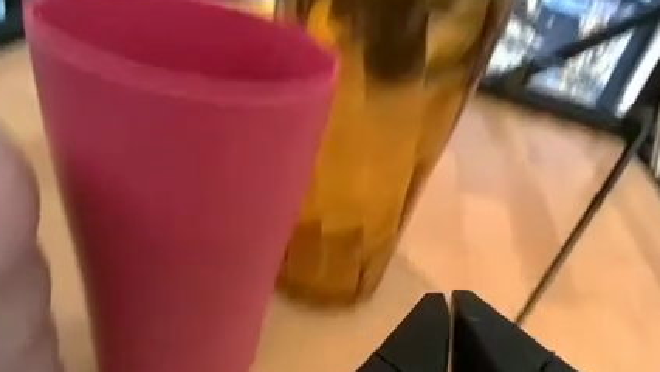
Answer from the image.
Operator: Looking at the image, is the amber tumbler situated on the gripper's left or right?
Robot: left
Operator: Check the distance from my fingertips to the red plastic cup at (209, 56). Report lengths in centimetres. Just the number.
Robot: 12.2
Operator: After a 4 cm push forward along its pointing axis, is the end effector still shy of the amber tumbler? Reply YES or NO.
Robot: YES
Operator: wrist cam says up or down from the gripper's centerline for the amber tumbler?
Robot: up
